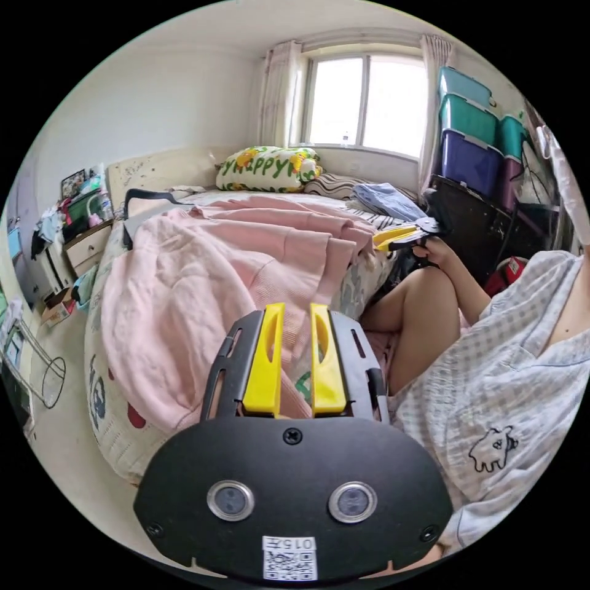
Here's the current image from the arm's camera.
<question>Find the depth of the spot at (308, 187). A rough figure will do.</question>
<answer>152 centimeters</answer>
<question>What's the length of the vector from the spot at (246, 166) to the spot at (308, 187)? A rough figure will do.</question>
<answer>69 centimeters</answer>
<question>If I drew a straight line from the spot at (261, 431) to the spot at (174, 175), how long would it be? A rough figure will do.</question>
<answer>257 centimeters</answer>
